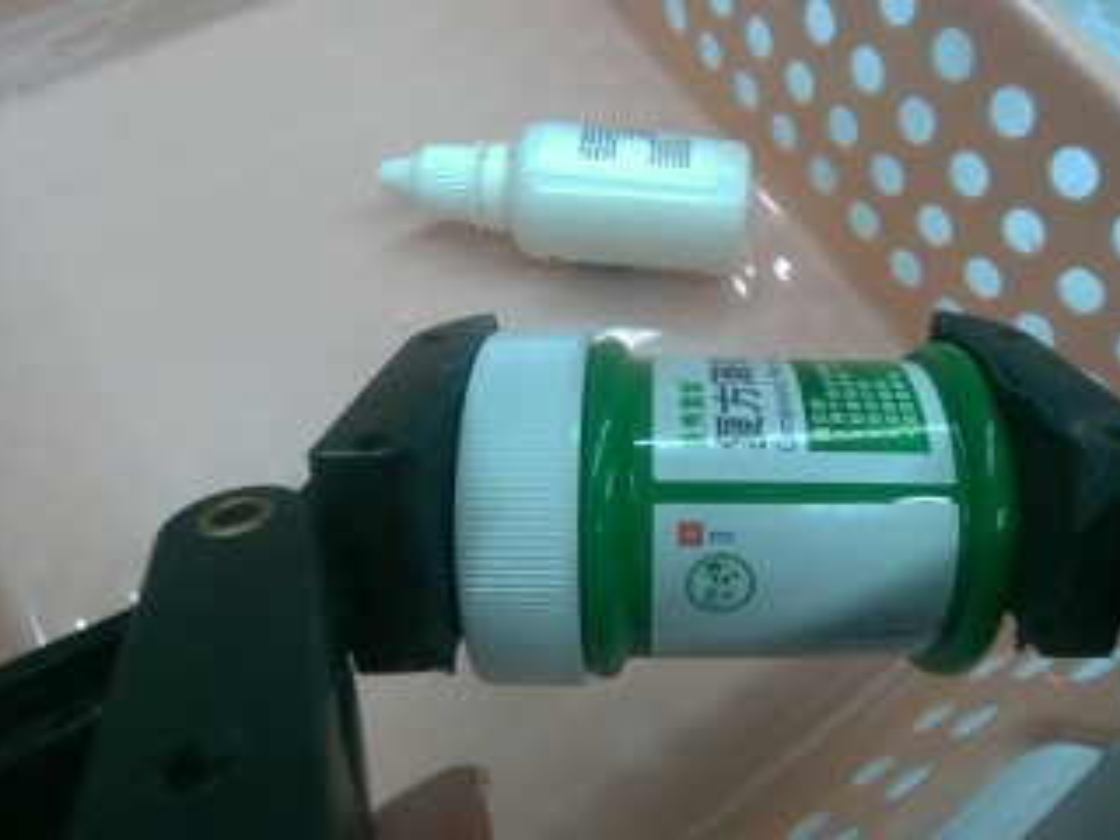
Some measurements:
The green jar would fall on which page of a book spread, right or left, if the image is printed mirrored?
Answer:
left
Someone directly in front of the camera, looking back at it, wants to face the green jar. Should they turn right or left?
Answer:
left
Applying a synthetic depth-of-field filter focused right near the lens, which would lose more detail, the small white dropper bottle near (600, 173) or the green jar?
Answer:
the small white dropper bottle
